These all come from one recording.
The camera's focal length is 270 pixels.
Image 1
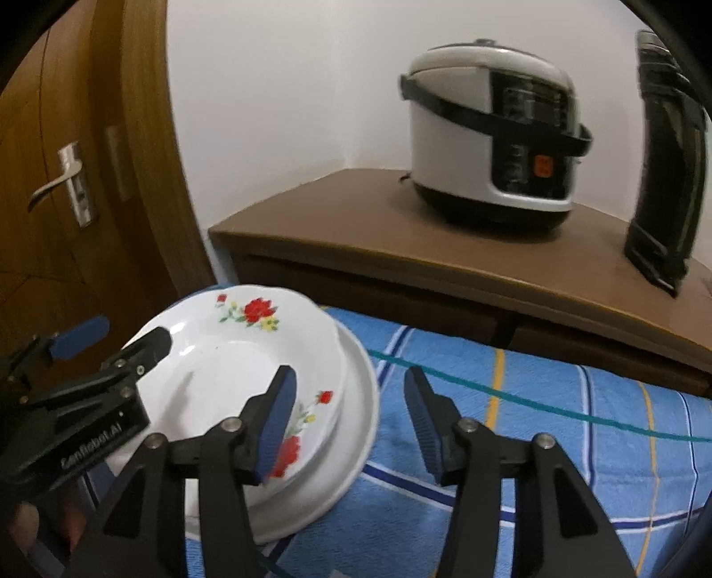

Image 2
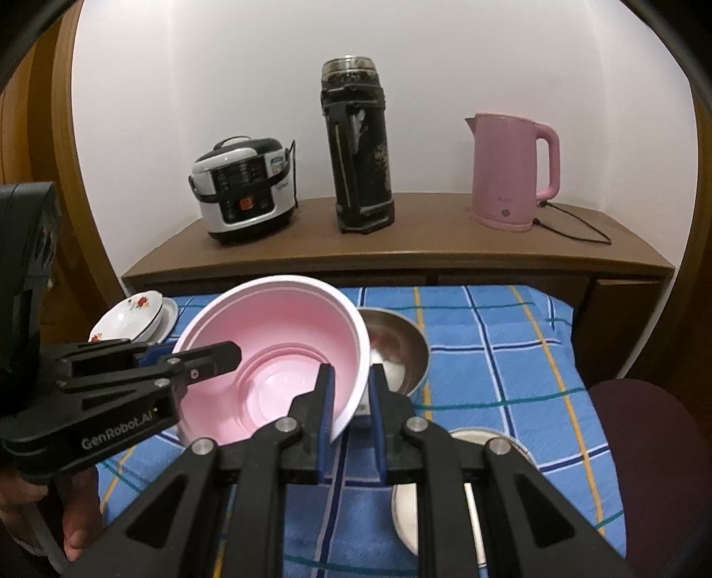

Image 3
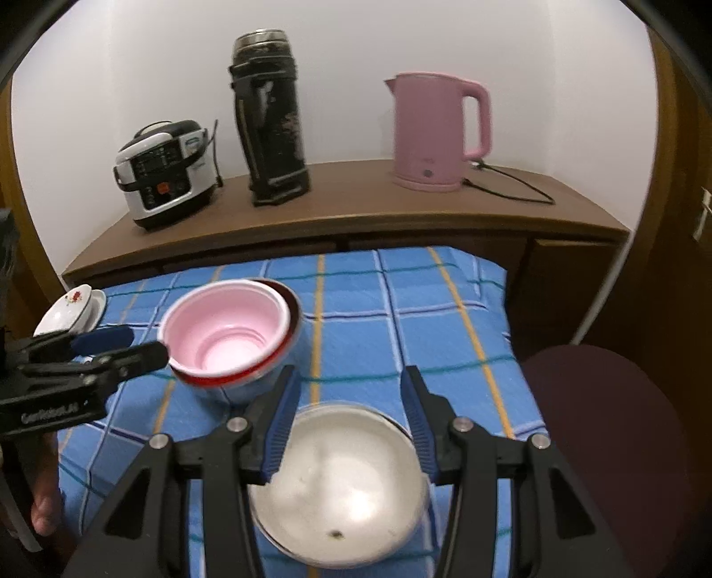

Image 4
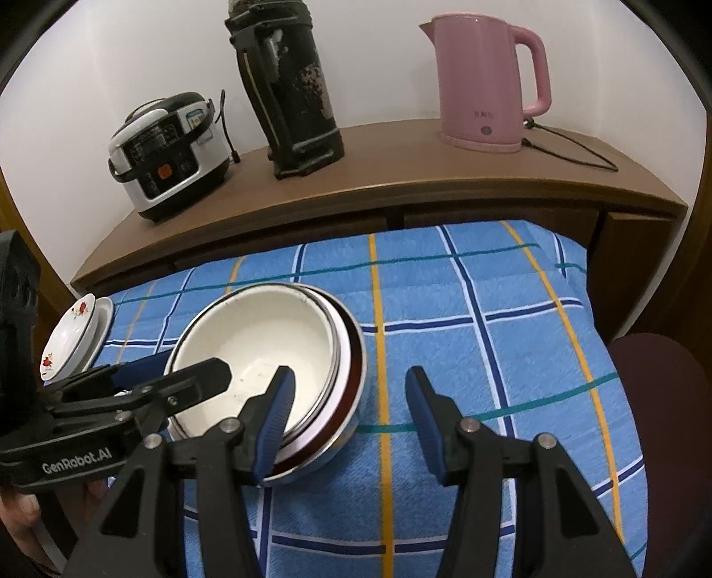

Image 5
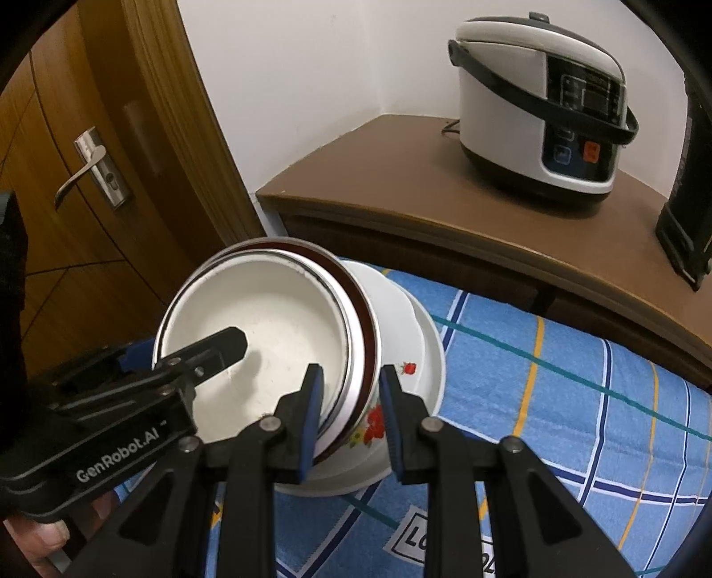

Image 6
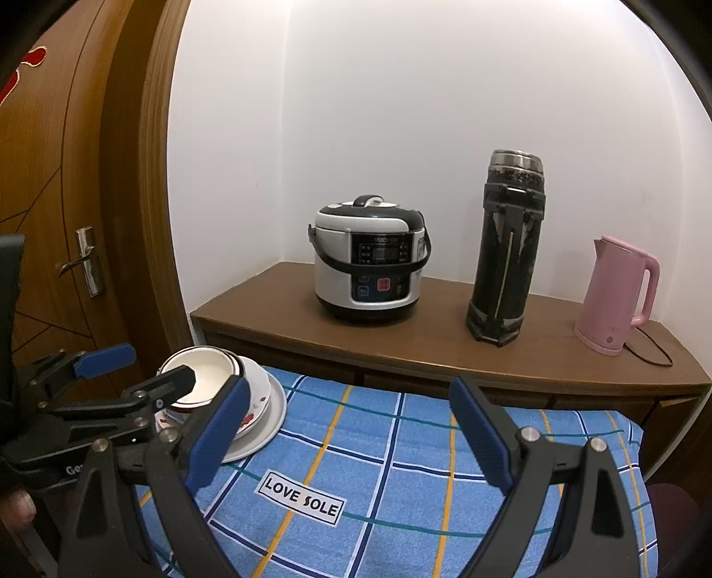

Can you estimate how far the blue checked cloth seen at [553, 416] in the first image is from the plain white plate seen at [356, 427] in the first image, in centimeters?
13.3 cm
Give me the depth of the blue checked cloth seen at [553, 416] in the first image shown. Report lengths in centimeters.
13.3 cm
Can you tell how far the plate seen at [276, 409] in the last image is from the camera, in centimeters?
35.8 cm
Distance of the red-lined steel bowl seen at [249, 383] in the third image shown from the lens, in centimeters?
17.6 cm
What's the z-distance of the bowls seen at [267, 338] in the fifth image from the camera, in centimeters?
16.4 cm
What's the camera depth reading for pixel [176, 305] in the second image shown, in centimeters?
43.6 cm
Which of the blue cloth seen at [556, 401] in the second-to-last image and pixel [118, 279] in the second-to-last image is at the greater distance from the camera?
pixel [118, 279] in the second-to-last image
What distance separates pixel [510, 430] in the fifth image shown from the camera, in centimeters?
15.5 cm
